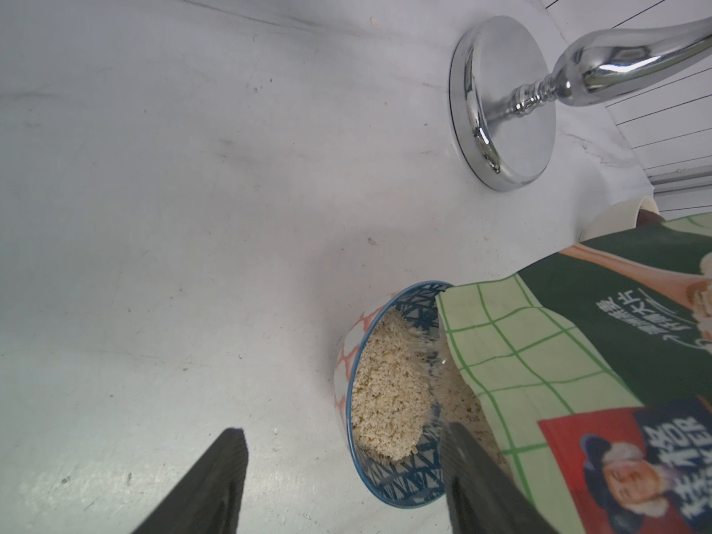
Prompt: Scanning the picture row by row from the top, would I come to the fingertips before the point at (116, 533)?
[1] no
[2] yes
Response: 2

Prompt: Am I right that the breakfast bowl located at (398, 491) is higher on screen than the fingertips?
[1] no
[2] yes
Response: 1

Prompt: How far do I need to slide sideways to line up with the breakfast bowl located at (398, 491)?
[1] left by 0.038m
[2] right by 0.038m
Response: 2

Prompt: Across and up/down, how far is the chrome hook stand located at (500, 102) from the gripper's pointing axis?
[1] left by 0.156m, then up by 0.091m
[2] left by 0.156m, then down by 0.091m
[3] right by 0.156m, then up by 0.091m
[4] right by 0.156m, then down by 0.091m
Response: 3

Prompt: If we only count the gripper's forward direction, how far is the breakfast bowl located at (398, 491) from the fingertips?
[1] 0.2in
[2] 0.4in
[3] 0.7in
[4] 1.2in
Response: 4

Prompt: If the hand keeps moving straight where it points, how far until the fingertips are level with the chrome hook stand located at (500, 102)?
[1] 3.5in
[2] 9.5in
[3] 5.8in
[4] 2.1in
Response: 2

